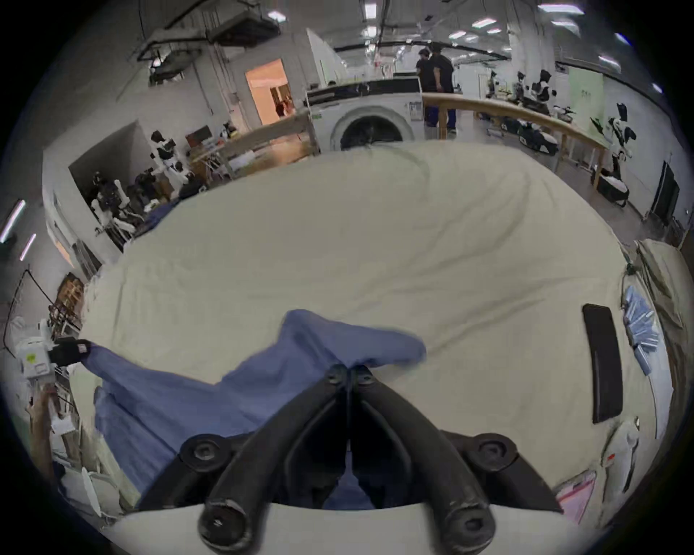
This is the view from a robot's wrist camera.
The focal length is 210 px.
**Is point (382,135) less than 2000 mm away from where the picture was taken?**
yes

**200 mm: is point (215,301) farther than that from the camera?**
yes

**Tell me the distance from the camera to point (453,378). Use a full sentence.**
By my estimate, point (453,378) is 163 mm from the camera.

